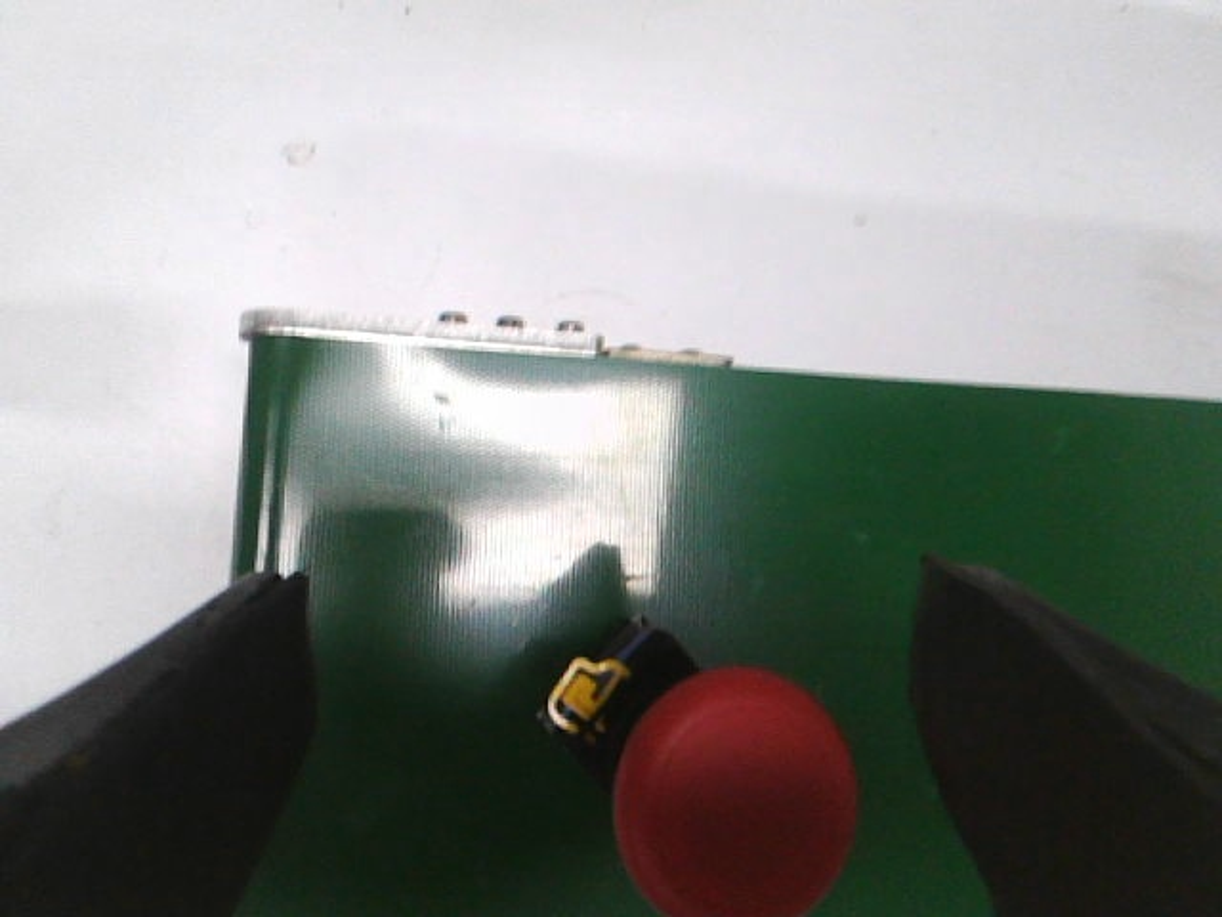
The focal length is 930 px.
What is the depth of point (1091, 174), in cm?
33.4
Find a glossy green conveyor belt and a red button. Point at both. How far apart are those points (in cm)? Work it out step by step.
Glossy green conveyor belt: pixel (478, 507), depth ≈ 21.0 cm
Red button: pixel (736, 784), depth ≈ 14.1 cm
Offset across the image ≈ 6.0 cm
Depth offset = 21.0 - 14.1 = 6.9 cm
Straight-line distance = √(offset across the image² + depth offset²) = √(6.0² + 6.9²) = 9.1 cm
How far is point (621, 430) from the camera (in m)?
0.219
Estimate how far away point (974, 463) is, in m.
0.236
